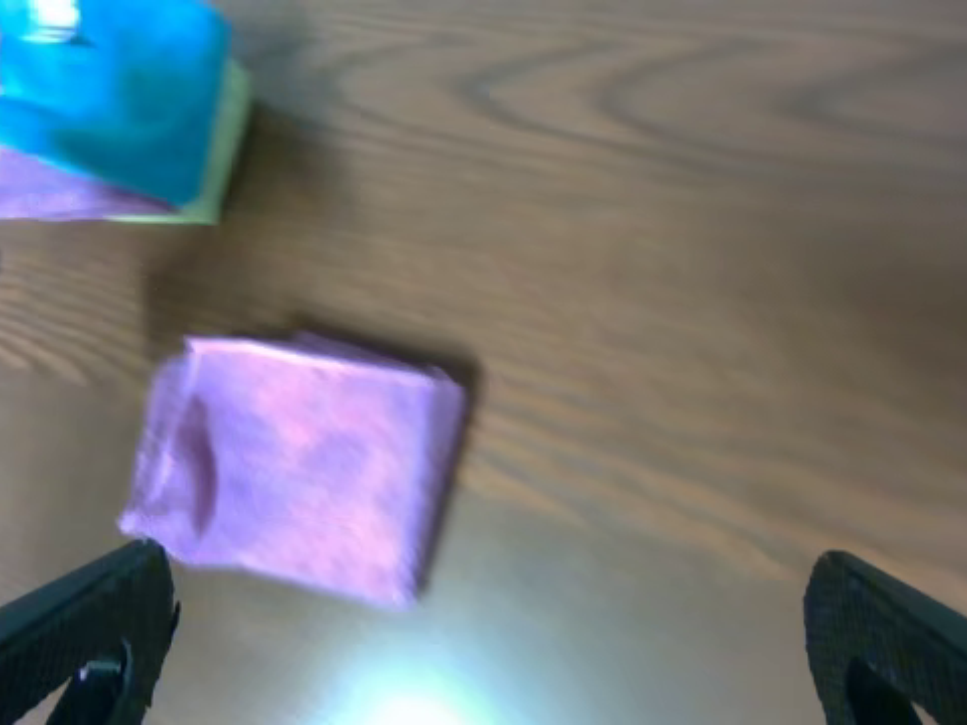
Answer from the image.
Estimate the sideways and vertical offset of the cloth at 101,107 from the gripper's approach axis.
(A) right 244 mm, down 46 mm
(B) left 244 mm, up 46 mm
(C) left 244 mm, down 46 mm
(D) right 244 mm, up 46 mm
B
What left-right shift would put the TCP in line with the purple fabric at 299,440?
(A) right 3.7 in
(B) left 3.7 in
B
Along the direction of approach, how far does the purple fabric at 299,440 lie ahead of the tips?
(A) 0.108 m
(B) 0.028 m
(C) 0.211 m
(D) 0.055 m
C
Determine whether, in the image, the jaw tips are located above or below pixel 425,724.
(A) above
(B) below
A
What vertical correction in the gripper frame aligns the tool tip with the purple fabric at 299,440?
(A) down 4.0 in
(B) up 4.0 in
A
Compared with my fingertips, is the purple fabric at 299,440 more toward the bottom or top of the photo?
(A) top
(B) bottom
A
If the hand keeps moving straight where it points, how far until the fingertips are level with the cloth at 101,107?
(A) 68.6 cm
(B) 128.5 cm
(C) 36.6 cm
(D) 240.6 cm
C
